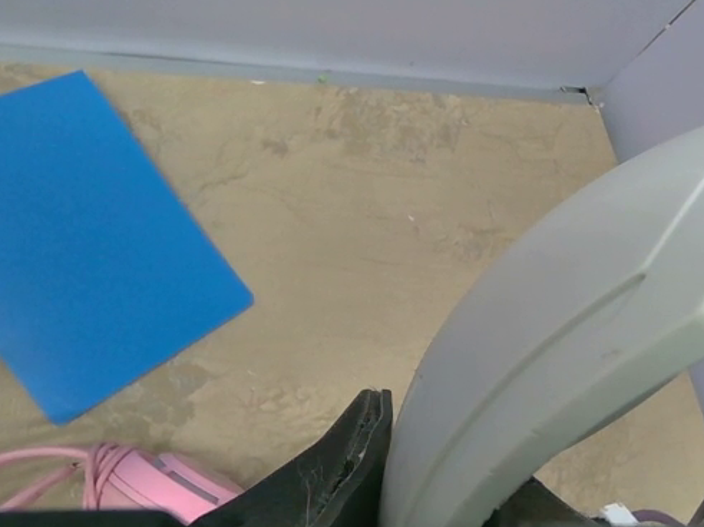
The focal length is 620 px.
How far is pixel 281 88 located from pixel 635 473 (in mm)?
495

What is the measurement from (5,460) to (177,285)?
0.159 meters

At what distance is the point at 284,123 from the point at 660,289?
545mm

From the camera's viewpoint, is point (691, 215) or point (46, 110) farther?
point (46, 110)

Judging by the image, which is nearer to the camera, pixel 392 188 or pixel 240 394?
pixel 240 394

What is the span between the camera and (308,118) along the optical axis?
0.591 metres

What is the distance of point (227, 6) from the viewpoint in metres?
0.548

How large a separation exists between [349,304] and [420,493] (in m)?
0.456

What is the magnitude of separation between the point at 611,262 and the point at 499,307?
0.017m

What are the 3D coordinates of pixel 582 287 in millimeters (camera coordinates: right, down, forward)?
(26, 3, 66)

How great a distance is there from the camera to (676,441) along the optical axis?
57.2 cm

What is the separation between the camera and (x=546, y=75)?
0.706 meters

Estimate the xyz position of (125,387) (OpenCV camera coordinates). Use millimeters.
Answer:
(-156, 88, 457)

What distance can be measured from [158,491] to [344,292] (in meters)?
0.233

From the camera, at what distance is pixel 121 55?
57.3 centimetres

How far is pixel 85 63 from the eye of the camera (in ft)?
1.802

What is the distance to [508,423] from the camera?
6.6 cm

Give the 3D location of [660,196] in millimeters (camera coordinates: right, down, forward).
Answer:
(35, -8, 66)

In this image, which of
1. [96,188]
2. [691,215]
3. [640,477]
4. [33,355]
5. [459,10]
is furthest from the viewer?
[459,10]

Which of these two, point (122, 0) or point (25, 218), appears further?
point (122, 0)

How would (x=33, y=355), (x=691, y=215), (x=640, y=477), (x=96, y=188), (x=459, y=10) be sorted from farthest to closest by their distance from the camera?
1. (x=459, y=10)
2. (x=640, y=477)
3. (x=96, y=188)
4. (x=33, y=355)
5. (x=691, y=215)

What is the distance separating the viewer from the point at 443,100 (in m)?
0.651

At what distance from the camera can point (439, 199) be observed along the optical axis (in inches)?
23.61
